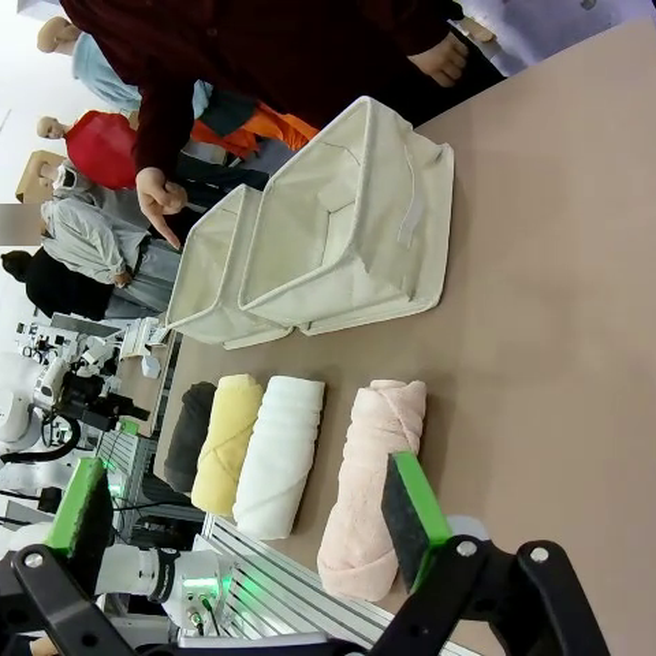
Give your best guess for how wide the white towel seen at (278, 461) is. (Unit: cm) It's about 8.3cm across.
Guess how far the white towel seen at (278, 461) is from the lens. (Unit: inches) Depth: 23.6in.
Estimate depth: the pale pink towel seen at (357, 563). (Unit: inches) It's about 16.2in away.
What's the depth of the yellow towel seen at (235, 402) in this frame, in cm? The depth is 76.7cm.
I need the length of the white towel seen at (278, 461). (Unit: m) Estimated 0.209m.
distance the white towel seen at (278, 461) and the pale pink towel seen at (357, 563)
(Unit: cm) I'd say 20.7cm.
